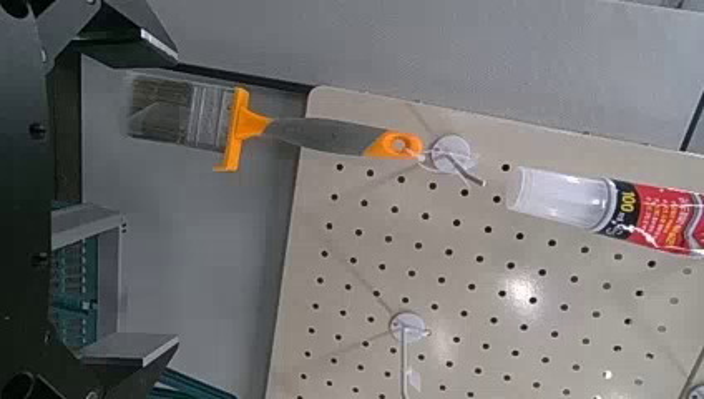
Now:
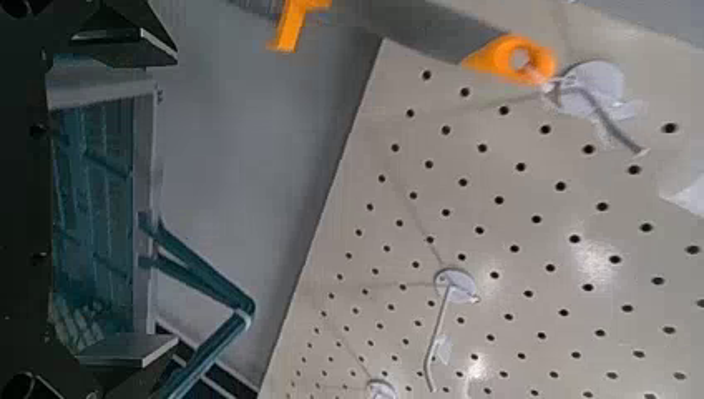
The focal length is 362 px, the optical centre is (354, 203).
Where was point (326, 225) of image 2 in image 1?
[285, 308]
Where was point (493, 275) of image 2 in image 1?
[434, 307]
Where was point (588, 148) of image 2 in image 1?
[464, 192]
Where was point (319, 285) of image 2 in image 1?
[290, 369]
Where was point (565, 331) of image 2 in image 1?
[500, 335]
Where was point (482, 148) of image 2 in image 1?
[394, 210]
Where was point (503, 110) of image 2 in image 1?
[401, 179]
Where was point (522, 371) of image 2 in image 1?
[483, 385]
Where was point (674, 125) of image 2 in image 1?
[508, 165]
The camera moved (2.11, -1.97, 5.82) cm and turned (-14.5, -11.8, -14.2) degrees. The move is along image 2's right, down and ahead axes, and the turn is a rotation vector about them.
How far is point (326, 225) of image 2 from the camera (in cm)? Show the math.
In image 1: (285, 308)
Lens distortion: small
Corrected for the turn = (285, 308) rotated by (14.5, 11.8, 14.2) degrees = (350, 203)
Shift in x = 350 - 326 = 24 px
Pixels from centre = 350 - 354 = -4 px
Depth = (focal length × move right - pixels from centre × move ahead) / shift = (362 × 2.11 - (-4) × 5.82) / 24 = (763.82 - (-23.28)) / 24 = 787.1 / 24 = 32.8 cm
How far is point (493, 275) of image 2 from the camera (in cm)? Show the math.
In image 1: (434, 307)
Lens distortion: small
Corrected for the turn = (434, 307) rotated by (14.5, 11.8, 14.2) degrees = (493, 242)
Shift in y = 242 - 275 = -33 px
Pixels from centre = 242 - 203 = 39 px
Depth = (focal length × move down - pixels from centre × move ahead) / shift = (362 × (-1.97) - 39 × 5.82) / (-33) = (-713.14 - 226.98) / (-33) = -940.12 / (-33) = 28.5 cm
